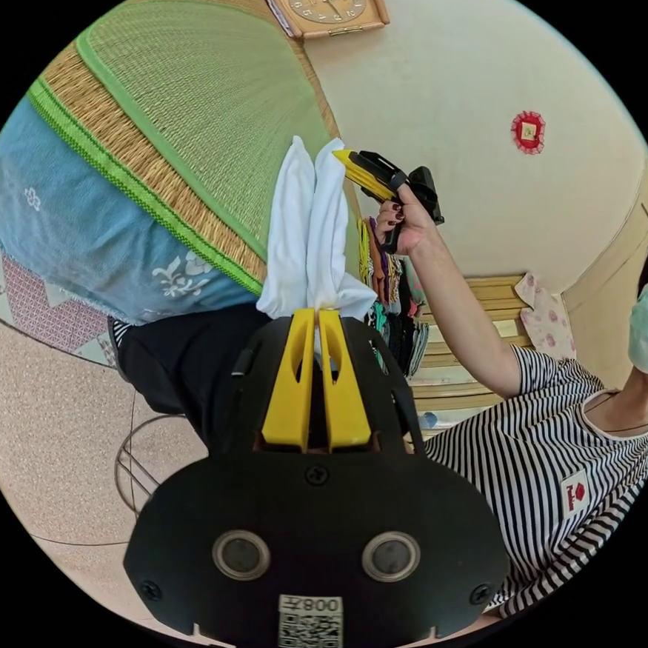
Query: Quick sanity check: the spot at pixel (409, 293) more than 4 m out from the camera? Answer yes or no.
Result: No.
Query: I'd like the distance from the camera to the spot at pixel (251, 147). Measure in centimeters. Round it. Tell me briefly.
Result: Looking through the camera, the spot at pixel (251, 147) is about 24 cm away.
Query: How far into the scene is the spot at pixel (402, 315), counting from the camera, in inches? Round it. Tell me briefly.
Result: The spot at pixel (402, 315) lies at roughly 67 in from the camera.
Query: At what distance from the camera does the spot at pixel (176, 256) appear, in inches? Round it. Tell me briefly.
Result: The depth of the spot at pixel (176, 256) is 7 in.
